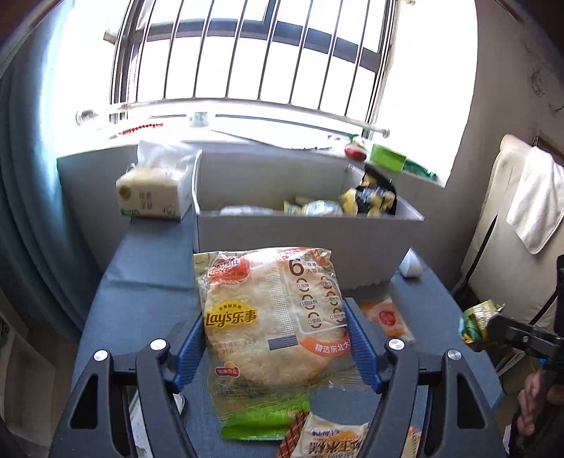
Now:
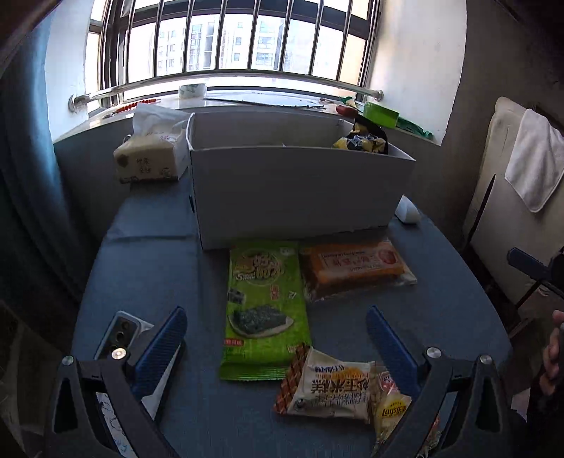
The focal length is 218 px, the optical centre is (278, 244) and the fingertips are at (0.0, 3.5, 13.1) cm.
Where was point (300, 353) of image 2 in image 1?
[299, 418]
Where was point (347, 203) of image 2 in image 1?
[351, 265]
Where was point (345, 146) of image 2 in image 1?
[354, 200]
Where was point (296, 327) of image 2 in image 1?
[296, 393]
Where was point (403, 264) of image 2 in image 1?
[403, 324]
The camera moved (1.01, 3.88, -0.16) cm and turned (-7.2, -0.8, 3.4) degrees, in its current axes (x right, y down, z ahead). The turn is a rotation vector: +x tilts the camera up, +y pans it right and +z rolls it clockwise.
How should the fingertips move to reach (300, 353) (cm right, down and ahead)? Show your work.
In image 1: (299, 418)
Lens distortion: too large to triangulate
Depth: about 15.2 cm
Right of the camera: about 1.7 cm
Down from the camera: about 8.4 cm
From the fingertips = (right, down, depth) - fingertips = (1.7, 8.4, 15.2) - (0.0, 3.5, 13.1) = (1.7, 4.9, 2.1) cm
Would the fingertips close on that exact spot? no
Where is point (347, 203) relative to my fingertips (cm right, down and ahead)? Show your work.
In image 1: (351, 265)
Lens distortion: too large to triangulate
Depth: about 25.5 cm
Right of the camera: about 8.5 cm
Down from the camera: about -5.1 cm
From the fingertips = (right, down, depth) - fingertips = (8.5, -5.1, 25.5) - (0.0, 3.5, 13.1) = (8.5, -8.6, 12.4) cm
Would the fingertips close on that exact spot? no
